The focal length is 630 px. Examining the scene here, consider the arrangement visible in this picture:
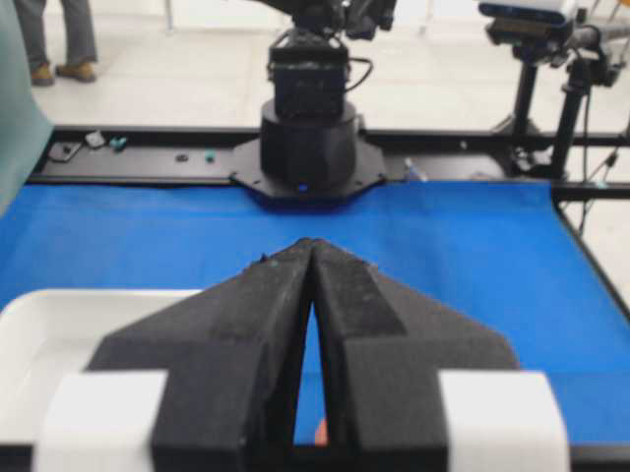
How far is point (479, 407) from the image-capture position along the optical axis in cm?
7.5

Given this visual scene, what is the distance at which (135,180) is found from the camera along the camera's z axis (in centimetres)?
78.0

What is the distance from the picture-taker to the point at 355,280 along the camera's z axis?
0.123 meters

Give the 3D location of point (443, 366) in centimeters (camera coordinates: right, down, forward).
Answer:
(1.9, 1.8, 8.4)

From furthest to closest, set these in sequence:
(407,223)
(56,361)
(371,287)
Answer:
(407,223) → (56,361) → (371,287)

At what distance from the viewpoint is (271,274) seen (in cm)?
12.6

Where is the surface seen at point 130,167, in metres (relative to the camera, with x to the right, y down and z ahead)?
(-0.227, -0.084, 0.821)

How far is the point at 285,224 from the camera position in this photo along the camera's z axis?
2.335 feet

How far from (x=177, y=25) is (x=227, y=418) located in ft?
15.953

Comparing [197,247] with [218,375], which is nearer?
[218,375]

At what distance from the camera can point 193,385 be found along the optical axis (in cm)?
8.0

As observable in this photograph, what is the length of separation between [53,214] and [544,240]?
21.88 inches

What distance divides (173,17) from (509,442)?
15.956 ft

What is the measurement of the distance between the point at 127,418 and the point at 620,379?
0.540 m

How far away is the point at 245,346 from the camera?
89 mm

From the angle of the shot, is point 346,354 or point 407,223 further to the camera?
point 407,223

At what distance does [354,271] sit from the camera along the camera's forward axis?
0.422 ft

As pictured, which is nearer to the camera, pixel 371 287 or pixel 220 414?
pixel 220 414

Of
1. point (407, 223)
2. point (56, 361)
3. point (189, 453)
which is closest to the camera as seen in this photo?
point (189, 453)

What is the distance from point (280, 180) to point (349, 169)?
87mm

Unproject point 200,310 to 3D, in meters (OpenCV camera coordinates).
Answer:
(-0.017, 0.013, 0.103)

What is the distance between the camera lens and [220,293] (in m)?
0.113

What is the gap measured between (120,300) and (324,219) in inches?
10.83
